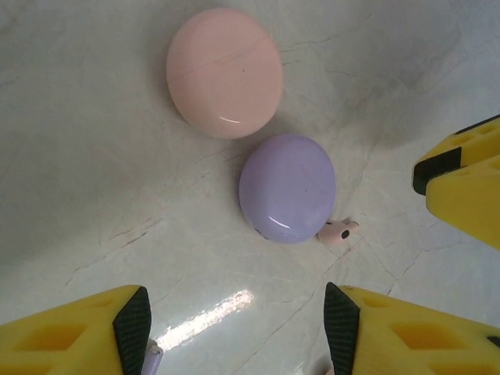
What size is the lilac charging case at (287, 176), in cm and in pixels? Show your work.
Actual size ≈ 4.7 cm
Endpoints: (287, 134), (287, 242)
Apparent size = 242 - 134 = 108 px
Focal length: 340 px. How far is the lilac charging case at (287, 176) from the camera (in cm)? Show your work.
Distance from the camera = focal length * actual size / apparent size = 340 * 4.7 / 108 = 14.8 cm
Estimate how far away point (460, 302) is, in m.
0.280
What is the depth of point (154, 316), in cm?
13.2
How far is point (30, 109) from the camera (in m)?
0.106
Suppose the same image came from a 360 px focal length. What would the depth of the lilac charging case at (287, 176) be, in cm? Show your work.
Distance from the camera = focal length * actual size / apparent size = 360 * 4.7 / 108 = 15.7 cm
